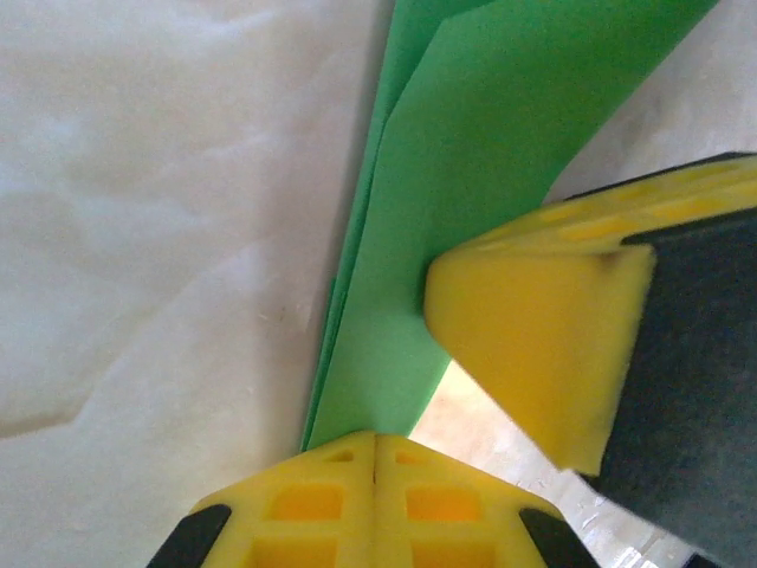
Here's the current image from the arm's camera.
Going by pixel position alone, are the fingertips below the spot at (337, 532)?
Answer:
No.
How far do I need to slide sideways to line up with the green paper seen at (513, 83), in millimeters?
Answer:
25 mm right to line up with the green paper seen at (513, 83).
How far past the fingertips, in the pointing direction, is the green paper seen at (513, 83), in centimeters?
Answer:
Roughly 2.4 cm ahead of the tips.
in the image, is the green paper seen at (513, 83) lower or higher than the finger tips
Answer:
The green paper seen at (513, 83) is higher in the image.
